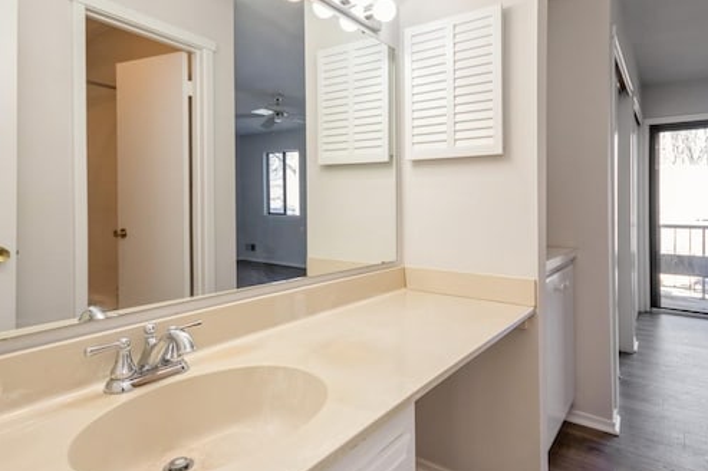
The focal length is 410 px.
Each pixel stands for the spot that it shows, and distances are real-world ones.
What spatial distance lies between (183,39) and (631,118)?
3438 millimetres

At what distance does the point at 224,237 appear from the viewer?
4.04 ft

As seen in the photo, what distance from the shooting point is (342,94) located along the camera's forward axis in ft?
5.35

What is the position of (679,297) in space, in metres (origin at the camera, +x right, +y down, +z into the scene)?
(3.55, 0.67, 4.38)

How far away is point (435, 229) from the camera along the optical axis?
1669mm

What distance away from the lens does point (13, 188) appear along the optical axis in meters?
0.85

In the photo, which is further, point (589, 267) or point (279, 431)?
point (589, 267)

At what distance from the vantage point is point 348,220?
5.48 ft

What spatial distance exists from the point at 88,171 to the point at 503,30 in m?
1.37

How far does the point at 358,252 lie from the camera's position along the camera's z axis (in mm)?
1664

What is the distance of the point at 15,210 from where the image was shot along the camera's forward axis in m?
0.86

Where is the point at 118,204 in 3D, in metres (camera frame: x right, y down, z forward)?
(-0.58, -0.08, 1.02)

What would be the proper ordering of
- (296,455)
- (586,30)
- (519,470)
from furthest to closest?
(586,30) > (519,470) > (296,455)

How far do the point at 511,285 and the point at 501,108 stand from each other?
25.0 inches

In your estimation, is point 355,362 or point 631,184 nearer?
point 355,362

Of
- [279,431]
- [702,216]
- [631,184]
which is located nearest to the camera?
[279,431]

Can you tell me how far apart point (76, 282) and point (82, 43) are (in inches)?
21.2

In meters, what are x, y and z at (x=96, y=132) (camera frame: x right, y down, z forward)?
(-0.60, -0.24, 0.96)

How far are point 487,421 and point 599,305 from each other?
100 cm

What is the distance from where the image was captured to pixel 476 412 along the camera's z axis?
1.59 m

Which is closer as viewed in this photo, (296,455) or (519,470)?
(296,455)

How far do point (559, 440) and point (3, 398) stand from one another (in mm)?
2203

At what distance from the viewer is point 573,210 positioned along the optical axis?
7.14 ft
